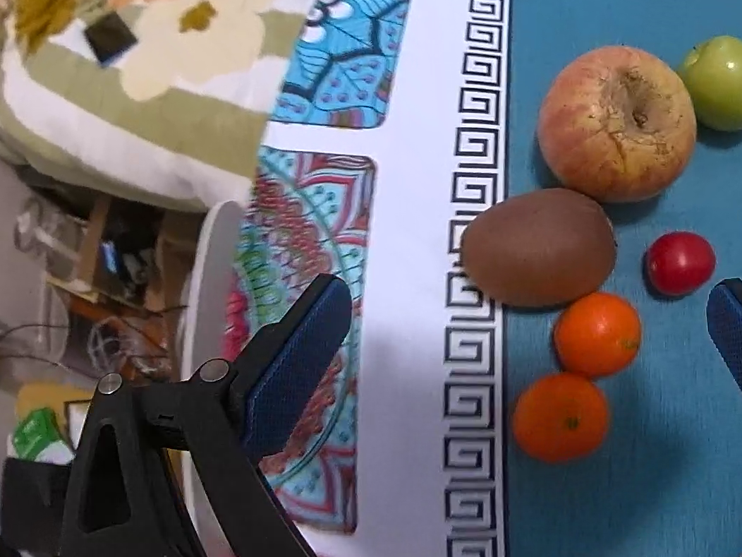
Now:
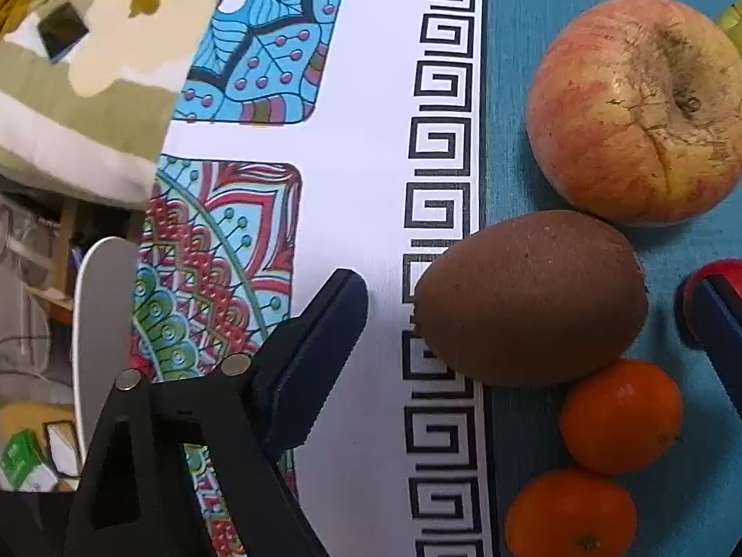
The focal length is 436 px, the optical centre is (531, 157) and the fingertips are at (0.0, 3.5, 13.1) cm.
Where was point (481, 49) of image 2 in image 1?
[506, 80]
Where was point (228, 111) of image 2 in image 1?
[317, 117]
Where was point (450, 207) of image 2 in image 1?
[483, 189]
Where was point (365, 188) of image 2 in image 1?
[422, 174]
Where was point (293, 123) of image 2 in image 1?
[368, 127]
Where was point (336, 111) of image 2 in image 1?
[402, 120]
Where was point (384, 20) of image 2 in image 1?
[435, 56]
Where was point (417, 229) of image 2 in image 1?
[460, 203]
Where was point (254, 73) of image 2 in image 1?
[336, 90]
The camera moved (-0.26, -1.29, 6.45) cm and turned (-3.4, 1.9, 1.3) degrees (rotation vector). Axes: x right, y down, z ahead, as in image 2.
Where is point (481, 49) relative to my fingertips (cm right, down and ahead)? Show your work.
Same point in image 1: (506, 80)
Lens distortion: small
With the camera's turn undone = (506, 80) rotated by (3.4, -1.9, -1.3) degrees = (489, 54)
Shift in x = 489 - 481 = 8 px, too small to triangulate
Depth by eye ≈ 17.0 cm
Right of the camera = (x - centre x) · depth / focal length = (481 - 531) · 17.0 / 436 = -1.9 cm
Down from the camera = (y - centre y) · depth / focal length = (49 - 157) · 17.0 / 436 = -4.2 cm
Offset = (right, down, depth) - fingertips = (-1.9, -4.2, 17.0) - (0.0, 3.5, 13.1) = (-1.9, -7.7, 3.9) cm
Between the fingers? no
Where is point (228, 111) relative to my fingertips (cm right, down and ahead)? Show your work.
Same point in image 1: (317, 117)
Lens distortion: too large to triangulate
Depth by eye ≈ 13.8 cm
Right of the camera ≈ -11.7 cm
Down from the camera ≈ -1.8 cm
Offset = (right, down, depth) - fingertips = (-11.7, -1.8, 13.8) - (0.0, 3.5, 13.1) = (-11.7, -5.3, 0.7) cm
Between the fingers? no
